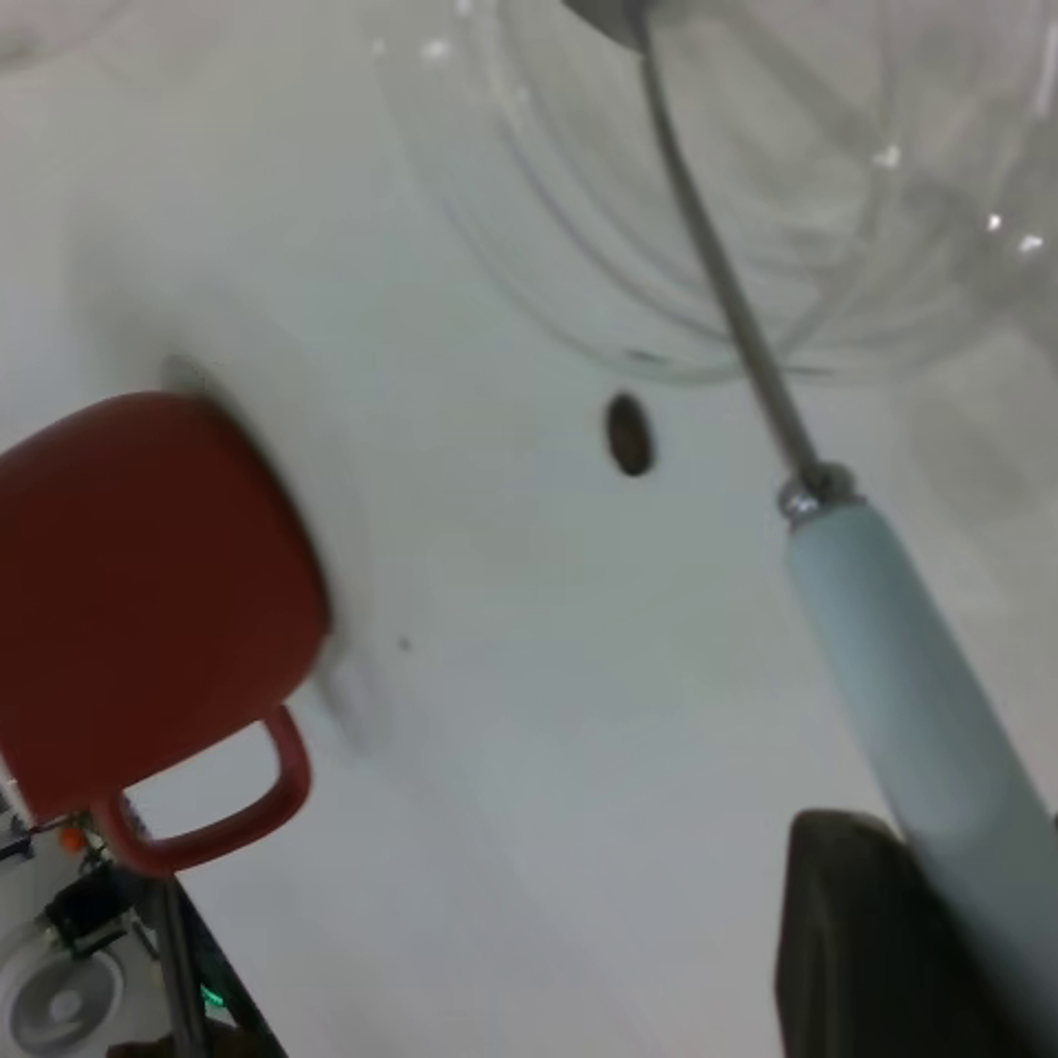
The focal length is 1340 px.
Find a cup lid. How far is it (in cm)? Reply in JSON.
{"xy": [838, 199], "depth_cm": 14.3}
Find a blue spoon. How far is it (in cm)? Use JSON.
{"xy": [929, 704], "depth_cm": 10.4}
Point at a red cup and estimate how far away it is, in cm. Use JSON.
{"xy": [100, 596], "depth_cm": 30.7}
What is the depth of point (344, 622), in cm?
34.6
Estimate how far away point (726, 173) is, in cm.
15.4
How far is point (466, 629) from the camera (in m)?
0.283
